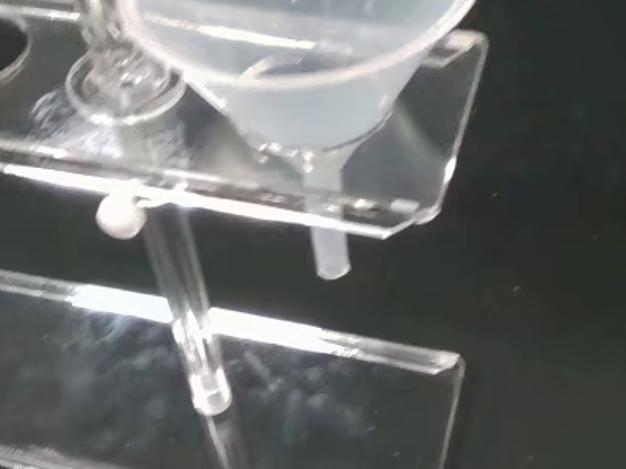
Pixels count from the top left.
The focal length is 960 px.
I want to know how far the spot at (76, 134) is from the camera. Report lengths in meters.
approx. 0.25 meters

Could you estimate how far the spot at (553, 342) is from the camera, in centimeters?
approx. 41 centimeters

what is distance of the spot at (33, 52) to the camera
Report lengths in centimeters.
approx. 28 centimeters

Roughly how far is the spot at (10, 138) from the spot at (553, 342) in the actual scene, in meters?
approx. 0.25 meters

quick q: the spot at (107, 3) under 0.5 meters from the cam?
yes

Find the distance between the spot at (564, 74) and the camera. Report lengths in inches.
approx. 21 inches

